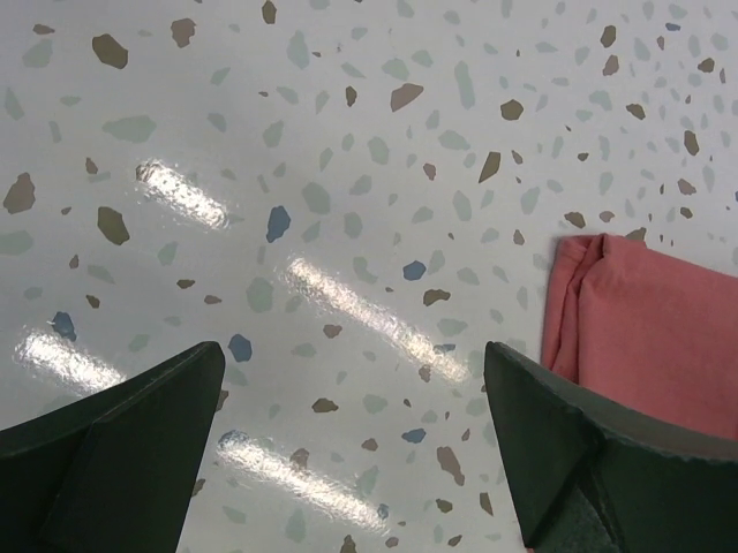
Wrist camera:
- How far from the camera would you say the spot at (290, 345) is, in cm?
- Its depth is about 25.8 centimetres.
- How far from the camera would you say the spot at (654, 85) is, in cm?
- Roughly 35.4 centimetres from the viewpoint.
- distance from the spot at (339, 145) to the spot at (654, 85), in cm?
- Straight line: 26.8 centimetres.
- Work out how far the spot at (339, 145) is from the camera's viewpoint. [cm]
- The spot at (339, 145) sits about 27.1 centimetres away.
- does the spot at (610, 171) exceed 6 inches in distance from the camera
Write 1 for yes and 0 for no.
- 1
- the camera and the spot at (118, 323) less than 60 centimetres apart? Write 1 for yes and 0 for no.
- 1
